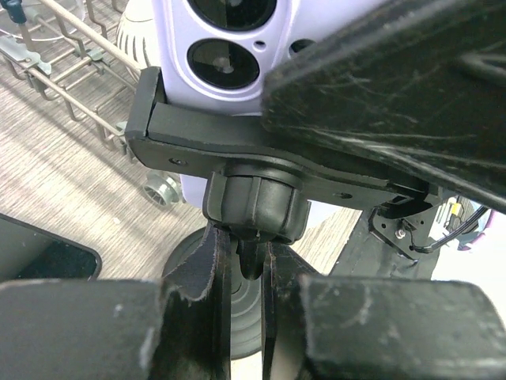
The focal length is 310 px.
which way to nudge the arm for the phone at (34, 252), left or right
Left.
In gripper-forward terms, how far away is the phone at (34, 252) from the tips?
~33 millimetres.
